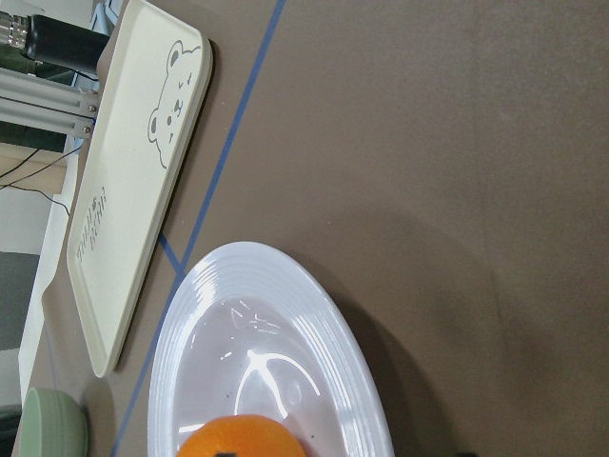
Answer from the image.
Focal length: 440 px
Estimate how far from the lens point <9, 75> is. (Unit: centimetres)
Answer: 55.1 cm.
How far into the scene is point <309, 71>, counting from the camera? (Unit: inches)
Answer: I'd estimate 10.4 in.
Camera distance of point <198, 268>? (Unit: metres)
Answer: About 0.273 m from the camera.
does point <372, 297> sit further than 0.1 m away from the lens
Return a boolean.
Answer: True
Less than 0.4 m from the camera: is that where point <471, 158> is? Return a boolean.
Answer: True
